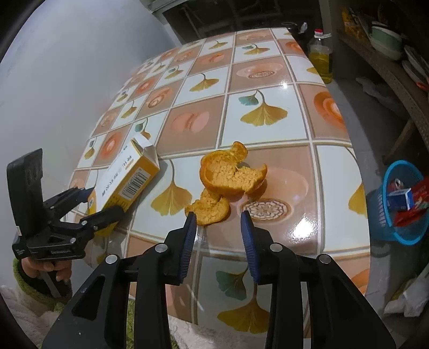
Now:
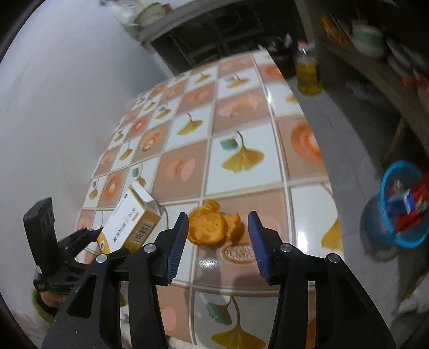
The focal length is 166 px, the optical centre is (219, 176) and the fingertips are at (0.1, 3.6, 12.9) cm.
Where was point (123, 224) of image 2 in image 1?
[115, 175]
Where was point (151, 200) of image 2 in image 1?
[150, 146]
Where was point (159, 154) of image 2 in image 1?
[168, 109]
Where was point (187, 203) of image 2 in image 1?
[198, 155]
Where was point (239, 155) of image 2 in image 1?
[260, 110]
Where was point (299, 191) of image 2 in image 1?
[325, 149]
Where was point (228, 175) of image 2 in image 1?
[247, 128]
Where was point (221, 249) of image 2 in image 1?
[238, 205]
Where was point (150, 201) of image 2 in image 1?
[149, 147]
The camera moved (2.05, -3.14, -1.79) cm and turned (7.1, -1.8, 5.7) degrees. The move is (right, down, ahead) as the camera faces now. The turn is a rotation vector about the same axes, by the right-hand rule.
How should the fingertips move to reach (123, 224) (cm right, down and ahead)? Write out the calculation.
Same point in image 1: (115, 175)
Lens distortion: too large to triangulate
Depth by eye ~ 18.3 cm
Right of the camera ~ -12.4 cm
Down from the camera ~ 6.2 cm
Offset = (right, down, depth) - fingertips = (-12.4, 6.2, 18.3) - (0.1, 3.6, 12.9) = (-12.5, 2.6, 5.4) cm
Between the fingers? no
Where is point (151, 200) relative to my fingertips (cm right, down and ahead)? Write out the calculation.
Same point in image 1: (150, 146)
Lens distortion: too large to triangulate
Depth by eye ~ 20.6 cm
Right of the camera ~ -9.1 cm
Down from the camera ~ 3.2 cm
Offset = (right, down, depth) - fingertips = (-9.1, 3.2, 20.6) - (0.1, 3.6, 12.9) = (-9.2, -0.4, 7.7) cm
Between the fingers? no
